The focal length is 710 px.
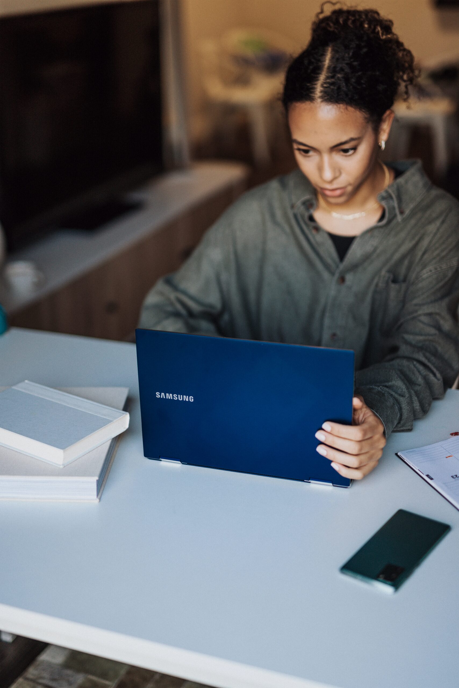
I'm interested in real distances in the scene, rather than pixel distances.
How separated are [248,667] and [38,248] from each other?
7.18 ft

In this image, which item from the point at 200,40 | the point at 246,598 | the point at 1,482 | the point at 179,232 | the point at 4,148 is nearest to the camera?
the point at 246,598

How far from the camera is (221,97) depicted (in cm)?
596

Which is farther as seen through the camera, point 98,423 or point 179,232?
point 179,232

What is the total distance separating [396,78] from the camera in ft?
4.54

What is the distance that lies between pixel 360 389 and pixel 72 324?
5.37 ft

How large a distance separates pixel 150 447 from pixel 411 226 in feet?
2.43

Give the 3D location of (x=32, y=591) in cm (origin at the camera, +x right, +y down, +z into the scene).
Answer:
(-24, 30, 85)

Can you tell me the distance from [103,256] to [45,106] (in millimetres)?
581

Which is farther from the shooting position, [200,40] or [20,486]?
[200,40]

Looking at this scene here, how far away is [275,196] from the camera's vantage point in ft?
5.22

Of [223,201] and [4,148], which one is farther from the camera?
[223,201]

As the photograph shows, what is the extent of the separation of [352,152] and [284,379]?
1.86 ft

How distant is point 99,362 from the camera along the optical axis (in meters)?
1.40

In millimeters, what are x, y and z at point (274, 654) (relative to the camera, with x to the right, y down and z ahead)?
(48, 332, 757)

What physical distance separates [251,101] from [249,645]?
18.4 feet

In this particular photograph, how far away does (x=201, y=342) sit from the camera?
968 millimetres

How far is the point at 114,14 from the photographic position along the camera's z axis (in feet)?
9.73

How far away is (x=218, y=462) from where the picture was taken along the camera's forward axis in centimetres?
106

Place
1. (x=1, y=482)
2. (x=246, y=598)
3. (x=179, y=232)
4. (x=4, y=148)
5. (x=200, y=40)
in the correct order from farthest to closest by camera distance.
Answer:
(x=200, y=40) → (x=179, y=232) → (x=4, y=148) → (x=1, y=482) → (x=246, y=598)

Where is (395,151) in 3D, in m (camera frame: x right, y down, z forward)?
(1.35, -1.57, 5.77)

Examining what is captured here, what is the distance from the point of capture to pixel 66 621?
2.65 ft

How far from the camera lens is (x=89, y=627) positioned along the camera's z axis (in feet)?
2.62
